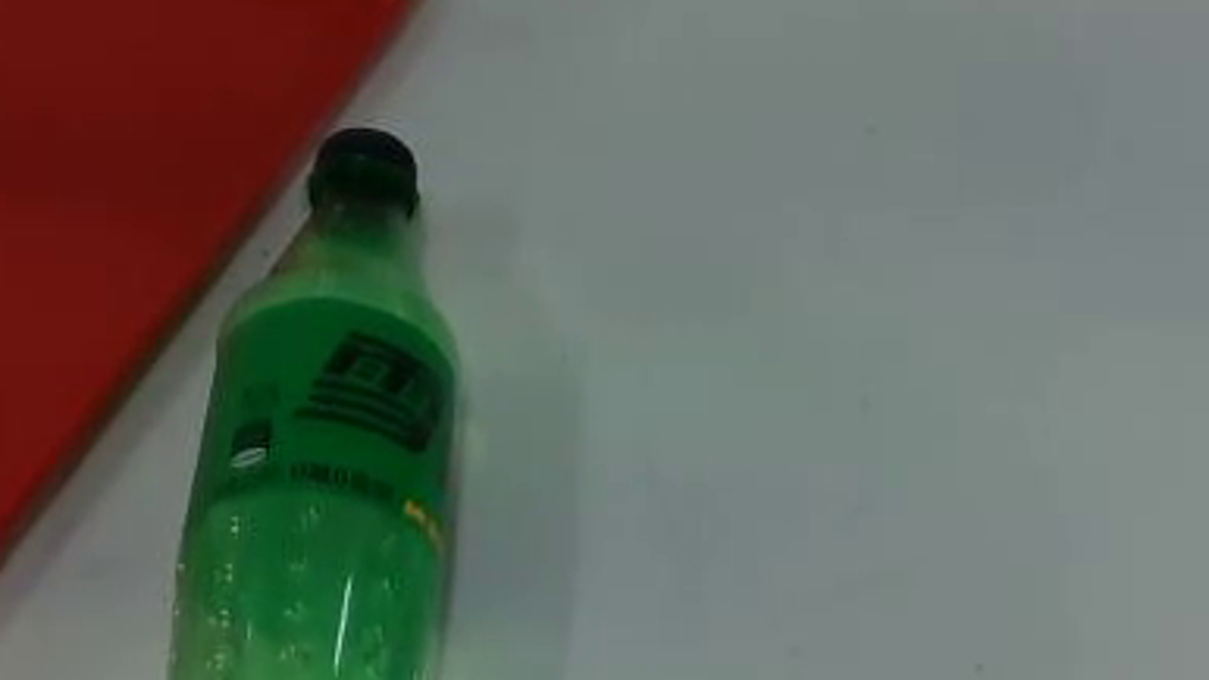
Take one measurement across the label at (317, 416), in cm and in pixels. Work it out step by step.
True span ≈ 5.7 cm
Endpoints: (212, 406), (449, 430)
Span in the image = √((449 − 212)² + (430 − 406)²) = 238 px
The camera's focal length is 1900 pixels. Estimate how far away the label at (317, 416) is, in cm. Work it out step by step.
Distance from the camera = focal length × true span / span in the image = 1900 × 5.7 / 238 = 45.5 cm
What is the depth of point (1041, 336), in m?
0.531
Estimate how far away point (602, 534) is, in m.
0.493
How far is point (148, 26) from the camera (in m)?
0.632
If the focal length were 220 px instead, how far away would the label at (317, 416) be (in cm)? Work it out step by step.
Distance from the camera = focal length × true span / span in the image = 220 × 5.7 / 238 = 5.3 cm
